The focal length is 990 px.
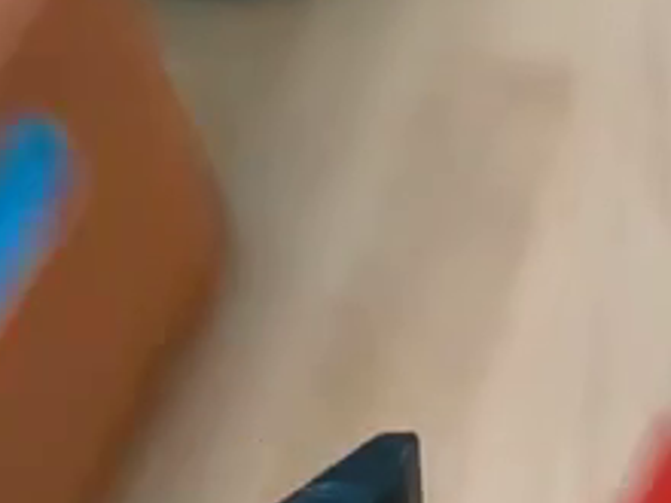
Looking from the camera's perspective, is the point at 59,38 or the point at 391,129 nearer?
the point at 59,38

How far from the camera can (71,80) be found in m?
0.201

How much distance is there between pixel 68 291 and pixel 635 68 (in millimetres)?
170

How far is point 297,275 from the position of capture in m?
0.282

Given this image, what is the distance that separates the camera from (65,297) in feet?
0.718

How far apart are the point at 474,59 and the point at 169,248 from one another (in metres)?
0.114

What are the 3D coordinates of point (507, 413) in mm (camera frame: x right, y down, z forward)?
(43, 40, 242)

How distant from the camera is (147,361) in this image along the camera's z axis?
257 mm

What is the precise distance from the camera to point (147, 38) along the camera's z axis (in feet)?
0.759

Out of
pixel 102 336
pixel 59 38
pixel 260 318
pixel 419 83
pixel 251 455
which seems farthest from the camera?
pixel 419 83

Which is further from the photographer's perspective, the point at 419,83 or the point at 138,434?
the point at 419,83

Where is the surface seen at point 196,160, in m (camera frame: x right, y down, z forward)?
(-0.033, -0.022, 0.259)

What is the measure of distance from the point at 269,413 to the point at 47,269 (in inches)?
2.97

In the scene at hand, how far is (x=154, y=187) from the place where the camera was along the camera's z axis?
23.9 centimetres

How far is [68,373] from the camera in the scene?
0.743ft

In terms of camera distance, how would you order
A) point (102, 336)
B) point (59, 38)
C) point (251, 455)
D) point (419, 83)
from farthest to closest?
1. point (419, 83)
2. point (251, 455)
3. point (102, 336)
4. point (59, 38)

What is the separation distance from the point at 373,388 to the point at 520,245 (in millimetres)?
55

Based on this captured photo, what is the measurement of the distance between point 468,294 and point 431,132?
5.7 centimetres

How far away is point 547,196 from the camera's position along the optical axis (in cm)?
27.1

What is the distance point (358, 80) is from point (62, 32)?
5.20 inches

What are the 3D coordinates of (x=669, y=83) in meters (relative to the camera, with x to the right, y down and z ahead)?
(0.097, -0.049, 0.279)

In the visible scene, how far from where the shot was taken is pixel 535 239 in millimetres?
265
